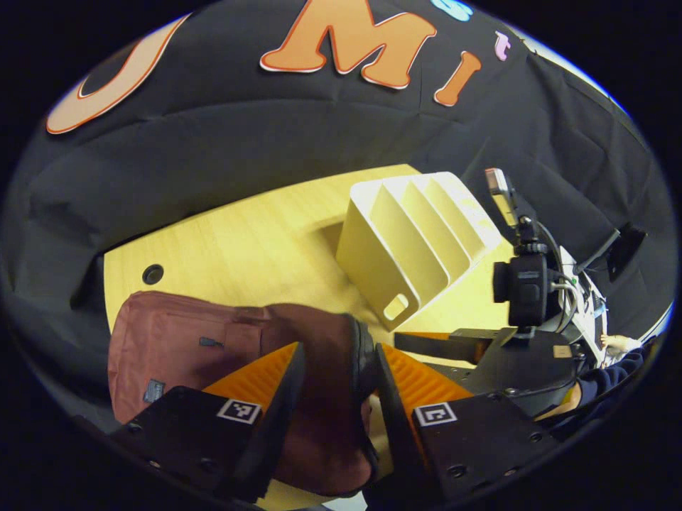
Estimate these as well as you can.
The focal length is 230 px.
Query: Does the white bookshelf located at (408, 241) lie beyond 20 cm of the camera?
(a) Yes
(b) No
Result: a
Query: Guess how far the maroon schoolbag located at (181, 348) is from the lens.
(a) 47.9 cm
(b) 24.4 cm
Result: b
Query: How much distance separates the camera from the yellow table located at (252, 248)?
(a) 79.4 cm
(b) 16.5 cm
(c) 47.0 cm
(d) 27.8 cm
Result: c
Query: So is point (257, 271) further from the camera than 110 cm, would you say?
(a) No
(b) Yes
Result: a
Query: is point (339, 95) behind point (224, 104) depth-wise
(a) No
(b) Yes
Result: b
Query: How far is point (420, 397) from where the picture was taken?
(a) 7.3 cm
(b) 13.6 cm
(c) 25.3 cm
Result: a
Query: In this picture, how far from the camera is point (381, 251)?
(a) 34.4 cm
(b) 21.7 cm
(c) 13.7 cm
(d) 8.7 cm
Result: a
